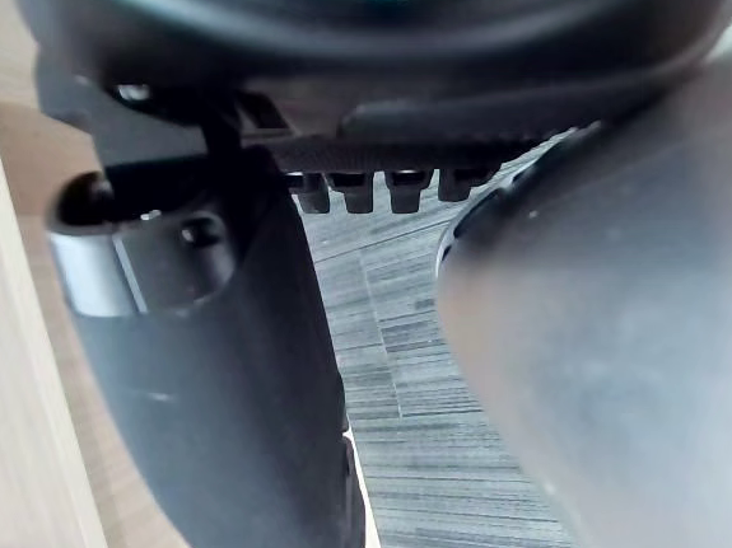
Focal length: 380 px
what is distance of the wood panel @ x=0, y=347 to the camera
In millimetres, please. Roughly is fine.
351
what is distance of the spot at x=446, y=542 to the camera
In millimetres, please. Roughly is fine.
676
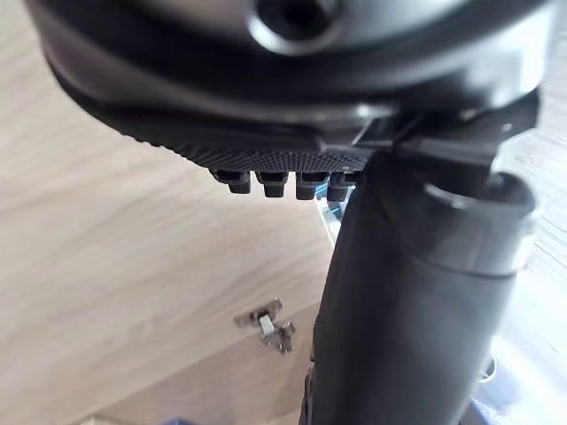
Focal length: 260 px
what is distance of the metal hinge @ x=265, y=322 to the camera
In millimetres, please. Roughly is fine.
308
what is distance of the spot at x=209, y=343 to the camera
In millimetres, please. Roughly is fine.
308
